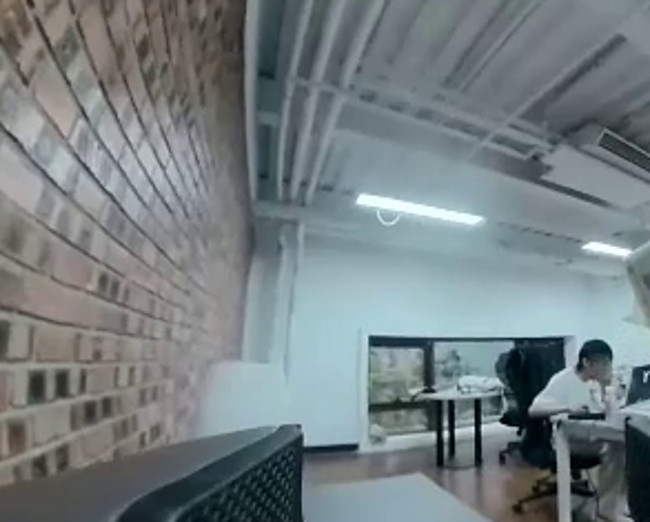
Between the spot at pixel 156,158 and the spot at pixel 380,320, the one that lies farther from the camera is the spot at pixel 380,320.
The distance from the camera to the spot at pixel 611,196 is 7.3 ft.
Of the spot at pixel 411,258 and the spot at pixel 236,27, the one with the larger depth is the spot at pixel 411,258.
distance from the spot at pixel 234,67 to the spot at pixel 380,320 is roughly 9.7 ft
The estimated distance from the spot at pixel 591,94 to the spot at pixel 156,158 is 8.1 ft.
The distance from the camera to the spot at pixel 591,94 is 5.3 ft.
